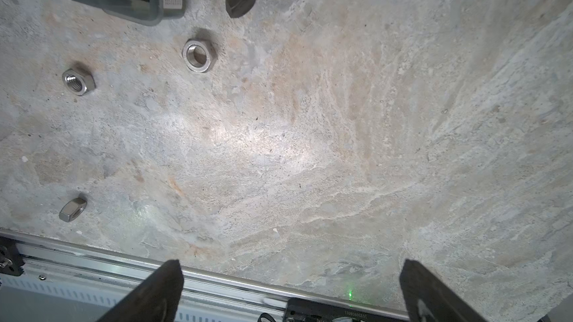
1. Width of the silver nut at pixel (77, 78) please. Reply in plain English.
About 0.025 m across.
